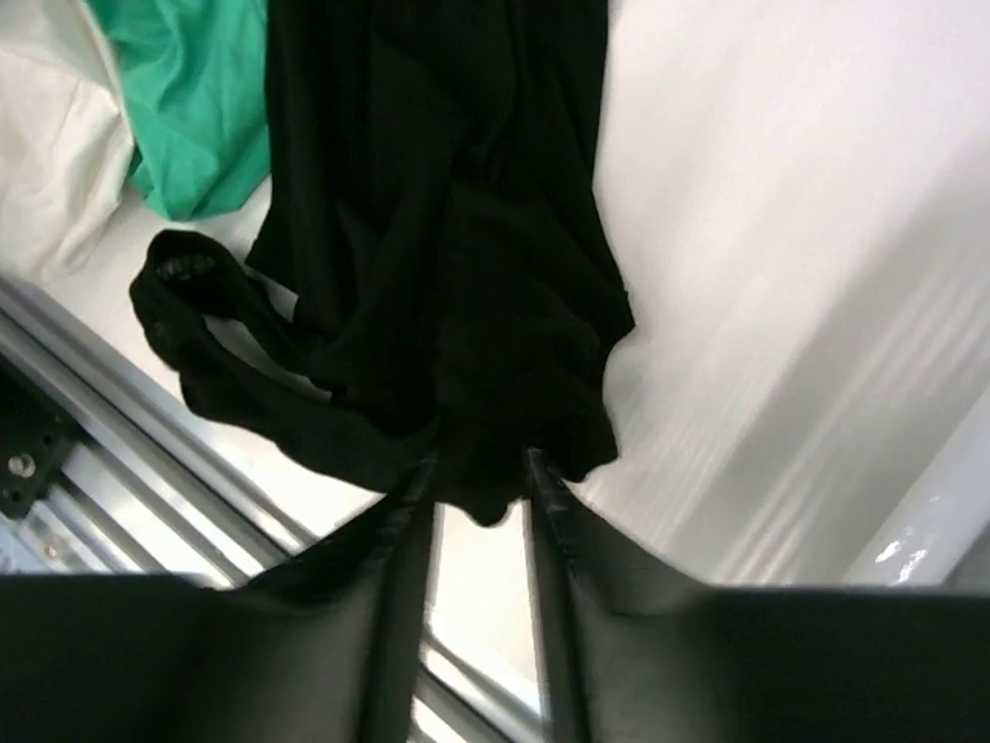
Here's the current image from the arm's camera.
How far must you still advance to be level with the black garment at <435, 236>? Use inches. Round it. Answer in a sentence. Looking down the gripper's axis, the fingertips are behind the black garment at <435, 236> by 6 in.
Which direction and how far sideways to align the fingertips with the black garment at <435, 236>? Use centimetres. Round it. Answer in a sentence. The TCP must translate sideways to align with the black garment at <435, 236>, by 2 cm left.
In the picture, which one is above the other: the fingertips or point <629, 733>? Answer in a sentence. In the picture, the fingertips are above point <629, 733>.
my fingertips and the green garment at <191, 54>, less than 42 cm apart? Yes.
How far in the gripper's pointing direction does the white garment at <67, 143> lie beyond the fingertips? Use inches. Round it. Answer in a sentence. The axial distance from the jaws to the white garment at <67, 143> is 9 in.
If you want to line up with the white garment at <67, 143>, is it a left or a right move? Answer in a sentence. Compared with the jaws, the white garment at <67, 143> is off to the left.
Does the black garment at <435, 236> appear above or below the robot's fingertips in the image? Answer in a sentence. The black garment at <435, 236> appears above the robot's fingertips in the image.
